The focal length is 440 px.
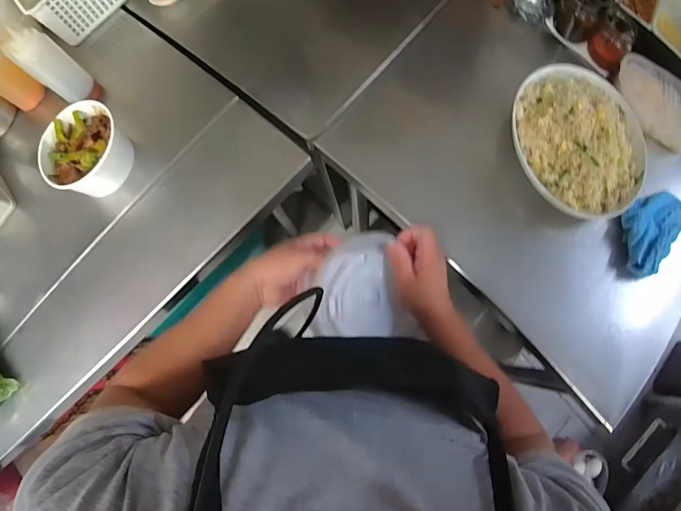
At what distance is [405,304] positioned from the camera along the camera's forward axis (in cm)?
47.6

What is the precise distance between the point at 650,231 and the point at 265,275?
493mm

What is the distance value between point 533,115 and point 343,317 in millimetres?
331

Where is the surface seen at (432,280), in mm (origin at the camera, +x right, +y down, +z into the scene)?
(102, 28, 470)

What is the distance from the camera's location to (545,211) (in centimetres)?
55.0

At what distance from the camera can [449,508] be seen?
229 mm

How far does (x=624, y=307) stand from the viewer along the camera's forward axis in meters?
0.49

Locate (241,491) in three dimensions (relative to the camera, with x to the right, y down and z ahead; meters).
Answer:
(-0.044, 0.128, 0.204)

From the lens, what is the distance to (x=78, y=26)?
596 mm

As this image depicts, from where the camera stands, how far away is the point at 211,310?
1.408ft

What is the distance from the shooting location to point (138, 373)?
35.7cm

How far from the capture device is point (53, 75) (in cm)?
49.5

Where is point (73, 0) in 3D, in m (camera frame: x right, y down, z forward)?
(-0.436, -0.435, 0.542)

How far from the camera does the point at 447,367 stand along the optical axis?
35.1cm

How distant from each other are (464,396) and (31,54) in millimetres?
662
